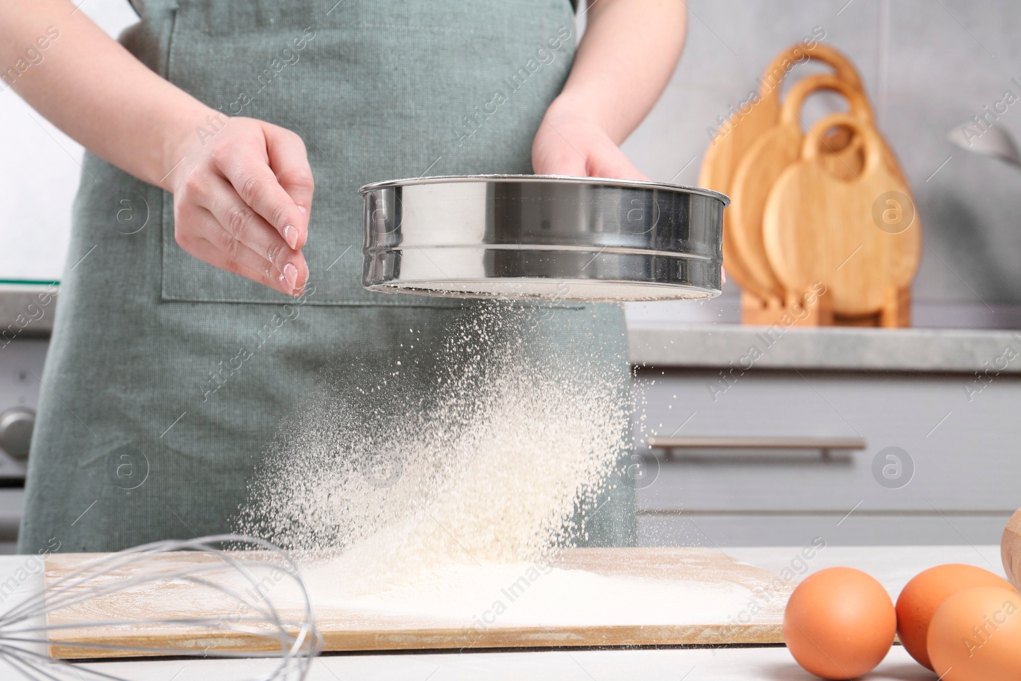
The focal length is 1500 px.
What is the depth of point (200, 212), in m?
0.881
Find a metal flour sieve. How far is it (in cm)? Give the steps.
Pixel: (542, 239)
Edges: (367, 233), (720, 242)
Apparent span = √((720 − 367)² + (242 − 233)²) = 353 px
True span ≈ 17.6 cm
Depth = focal length × true span ÷ apparent span = 1500 × 17.6 ÷ 353 = 74.8 cm
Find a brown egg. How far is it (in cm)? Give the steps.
Pixel: (931, 600)
Edges: (898, 635), (973, 566)
Apparent span = √((973 − 898)² + (635 − 566)²) = 102 px
True span ≈ 4.8 cm
Depth = focal length × true span ÷ apparent span = 1500 × 4.8 ÷ 102 = 70.6 cm
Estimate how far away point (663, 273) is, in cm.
76.4
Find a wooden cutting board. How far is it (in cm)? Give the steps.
Pixel: (526, 609)
Edges: (51, 620), (786, 599)
Apparent span = √((786 − 51)² + (620 − 599)²) = 735 px
True span ≈ 39.4 cm
Depth = focal length × true span ÷ apparent span = 1500 × 39.4 ÷ 735 = 80.4 cm
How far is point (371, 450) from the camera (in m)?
0.993
